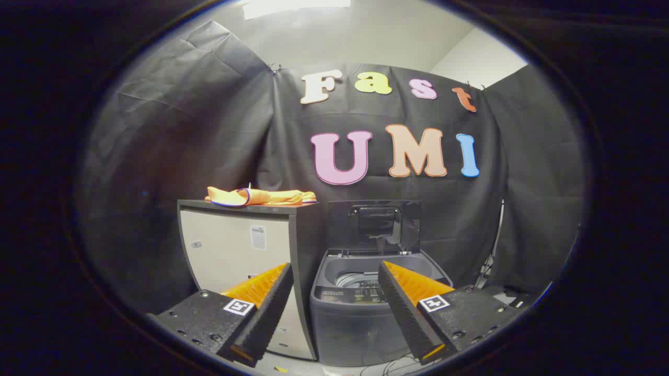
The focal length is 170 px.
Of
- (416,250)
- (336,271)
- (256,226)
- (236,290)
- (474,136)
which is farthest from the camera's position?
(474,136)

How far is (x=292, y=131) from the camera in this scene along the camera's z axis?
83.9 cm

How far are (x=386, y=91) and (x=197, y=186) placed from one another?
1097 millimetres

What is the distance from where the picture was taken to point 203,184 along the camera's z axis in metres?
0.503

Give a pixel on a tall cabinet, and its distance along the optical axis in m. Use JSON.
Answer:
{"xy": [246, 251], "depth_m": 0.307}

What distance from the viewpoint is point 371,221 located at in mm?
583

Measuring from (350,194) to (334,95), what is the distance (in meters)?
0.651

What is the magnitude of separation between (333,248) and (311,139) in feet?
1.992

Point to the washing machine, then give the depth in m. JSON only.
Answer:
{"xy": [360, 307], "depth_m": 0.267}

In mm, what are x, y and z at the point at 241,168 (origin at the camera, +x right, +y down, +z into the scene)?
(-443, -140, 687)

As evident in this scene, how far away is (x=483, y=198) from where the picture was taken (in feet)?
2.436

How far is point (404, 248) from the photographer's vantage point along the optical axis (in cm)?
57.1

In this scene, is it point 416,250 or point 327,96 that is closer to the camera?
point 416,250

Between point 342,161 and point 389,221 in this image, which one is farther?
point 342,161

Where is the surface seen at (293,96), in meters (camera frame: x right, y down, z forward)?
(-0.266, -0.671, 0.829)

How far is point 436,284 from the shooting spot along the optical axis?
90 millimetres

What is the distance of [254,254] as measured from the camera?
306mm

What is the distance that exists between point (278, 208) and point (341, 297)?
268 millimetres

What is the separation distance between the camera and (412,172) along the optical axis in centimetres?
76.9
